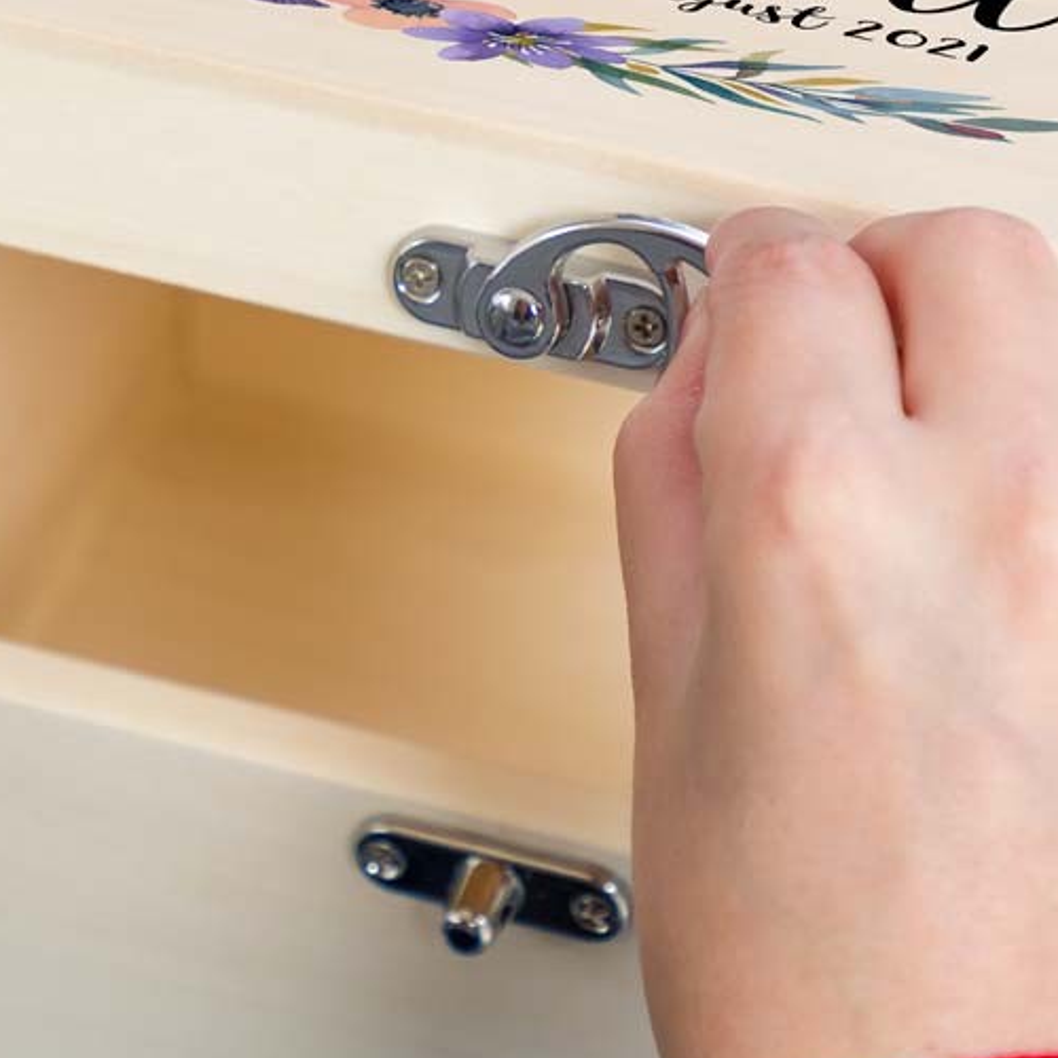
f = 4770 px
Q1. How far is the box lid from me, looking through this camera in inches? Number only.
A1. 22.0

